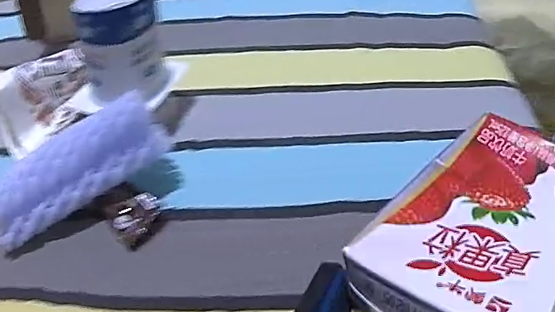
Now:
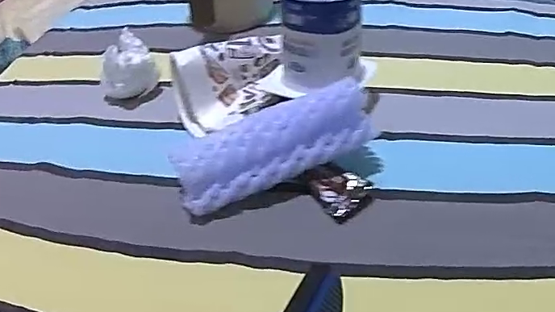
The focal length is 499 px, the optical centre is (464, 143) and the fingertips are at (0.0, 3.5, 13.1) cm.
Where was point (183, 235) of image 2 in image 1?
out of view
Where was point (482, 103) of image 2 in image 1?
[302, 98]
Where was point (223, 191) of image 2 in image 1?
[25, 224]
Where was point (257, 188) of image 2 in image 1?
[54, 218]
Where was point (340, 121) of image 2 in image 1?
[124, 140]
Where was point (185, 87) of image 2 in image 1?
[6, 112]
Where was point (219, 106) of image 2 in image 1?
[38, 128]
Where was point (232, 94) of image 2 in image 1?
[51, 114]
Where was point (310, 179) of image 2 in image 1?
[104, 204]
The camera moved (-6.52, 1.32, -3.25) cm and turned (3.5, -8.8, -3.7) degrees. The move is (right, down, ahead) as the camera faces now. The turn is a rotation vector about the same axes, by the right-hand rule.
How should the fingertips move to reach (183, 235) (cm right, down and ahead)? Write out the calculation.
In image 1: out of view, so can't triangulate
Estimated depth ≈ 21.8 cm
Right of the camera ≈ -14.1 cm
Down from the camera ≈ 4.6 cm
Offset = (right, down, depth) - fingertips = (-14.1, 4.6, 21.8) - (0.0, 3.5, 13.1) = (-14.1, 1.1, 8.7) cm
Between the fingers? no
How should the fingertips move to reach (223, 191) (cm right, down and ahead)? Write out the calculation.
In image 1: (25, 224)
Lens distortion: too large to triangulate
Estimated depth ≈ 22.7 cm
Right of the camera ≈ -12.0 cm
Down from the camera ≈ 2.4 cm
Offset = (right, down, depth) - fingertips = (-12.0, 2.4, 22.7) - (0.0, 3.5, 13.1) = (-12.0, -1.1, 9.6) cm
Between the fingers? no
